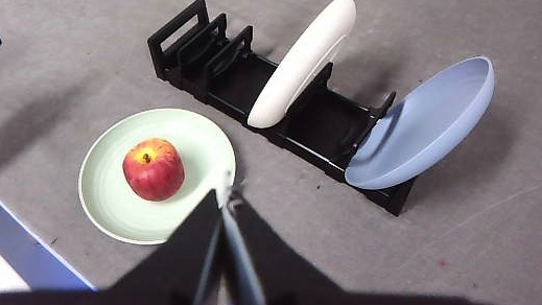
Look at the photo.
farther from viewpoint the pale green plate at pixel (107, 176) vs the cream-white plate at pixel (305, 61)	The pale green plate
the dark red apple - width	6.9 cm
the blue plate at pixel (425, 123) / the pale green plate at pixel (107, 176) distance	39.8 cm
the dark red apple z distance from camera	54.4 cm
range to the black plate rack	65.8 cm
the blue plate at pixel (425, 123) depth	55.2 cm
